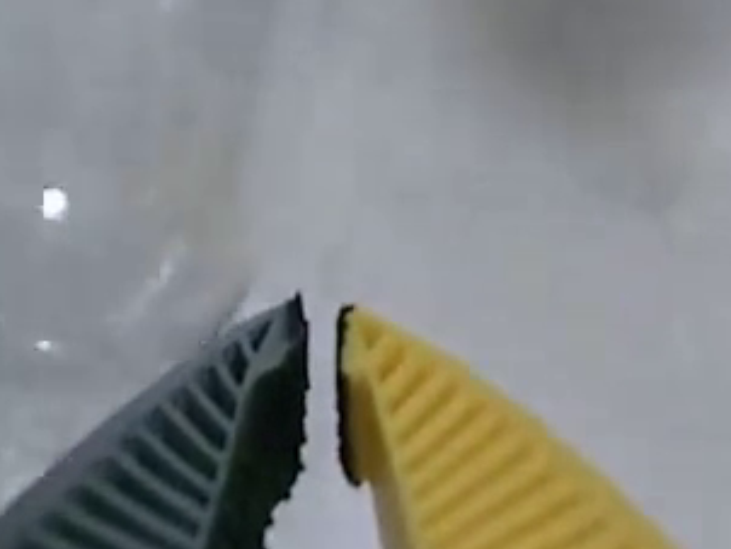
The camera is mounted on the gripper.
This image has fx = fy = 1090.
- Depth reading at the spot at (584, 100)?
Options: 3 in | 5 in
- 5 in
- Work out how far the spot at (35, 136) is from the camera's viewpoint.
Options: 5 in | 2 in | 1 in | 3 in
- 5 in
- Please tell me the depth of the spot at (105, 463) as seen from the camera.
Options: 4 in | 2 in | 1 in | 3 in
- 4 in
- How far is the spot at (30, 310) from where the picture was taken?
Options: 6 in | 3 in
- 6 in
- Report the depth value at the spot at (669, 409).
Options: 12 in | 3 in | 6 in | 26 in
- 6 in
